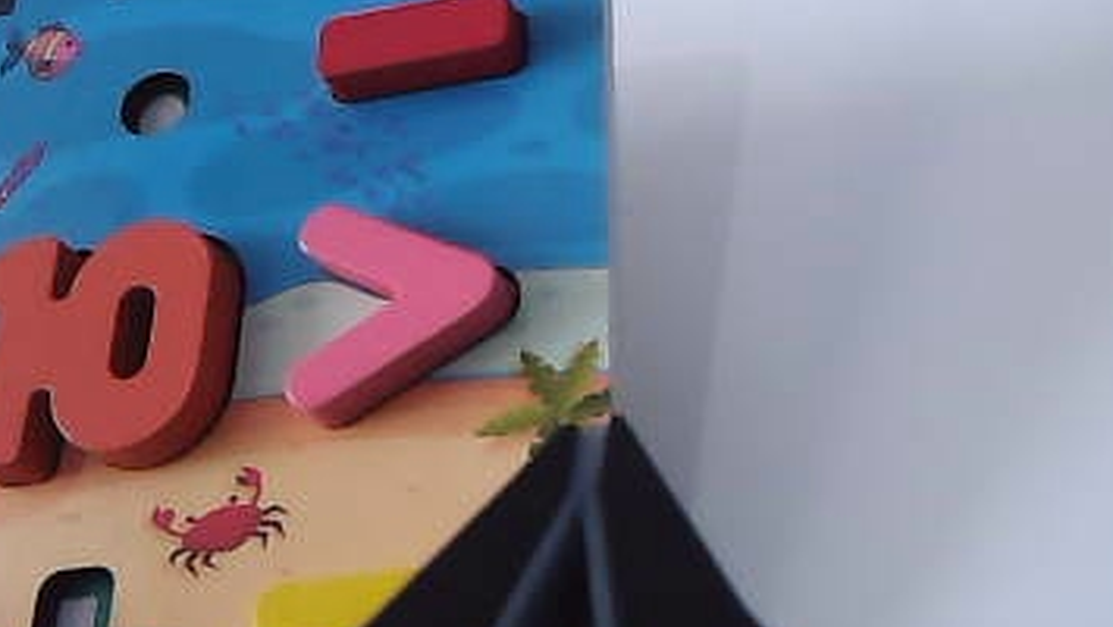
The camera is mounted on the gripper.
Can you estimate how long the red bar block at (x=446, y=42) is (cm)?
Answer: 3.4
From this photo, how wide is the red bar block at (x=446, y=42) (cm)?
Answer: 1.3
